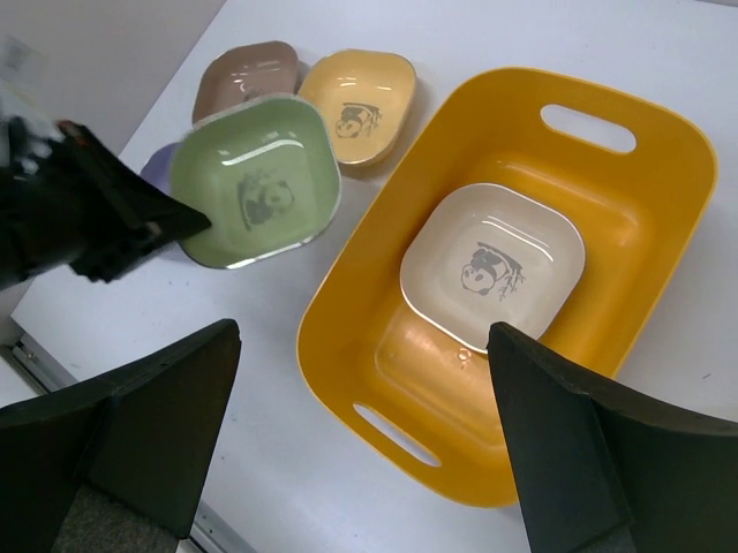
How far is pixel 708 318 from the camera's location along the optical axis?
0.37 m

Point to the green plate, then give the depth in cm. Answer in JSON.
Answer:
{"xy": [256, 182], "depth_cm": 40.7}

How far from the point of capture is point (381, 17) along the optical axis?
0.58m

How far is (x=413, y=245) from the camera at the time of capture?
0.42 m

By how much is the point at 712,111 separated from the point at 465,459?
395 mm

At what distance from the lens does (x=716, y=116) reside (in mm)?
420

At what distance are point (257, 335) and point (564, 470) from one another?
44.0cm

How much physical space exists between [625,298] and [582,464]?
350 mm

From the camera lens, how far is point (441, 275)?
0.42m

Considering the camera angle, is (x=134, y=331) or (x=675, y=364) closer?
(x=675, y=364)

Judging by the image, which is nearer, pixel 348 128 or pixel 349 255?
pixel 349 255

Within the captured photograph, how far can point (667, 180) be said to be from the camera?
1.155 ft

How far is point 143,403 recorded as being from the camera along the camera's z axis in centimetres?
8.9

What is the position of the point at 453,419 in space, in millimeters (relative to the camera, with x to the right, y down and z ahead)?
(67, 132, 406)

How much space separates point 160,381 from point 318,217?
0.923 ft

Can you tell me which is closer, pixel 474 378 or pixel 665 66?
pixel 474 378

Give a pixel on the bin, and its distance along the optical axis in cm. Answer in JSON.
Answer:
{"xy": [657, 230], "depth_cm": 38.2}

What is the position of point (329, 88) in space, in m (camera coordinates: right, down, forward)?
(-0.061, -0.225, 0.549)

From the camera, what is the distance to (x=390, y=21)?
1.878 ft
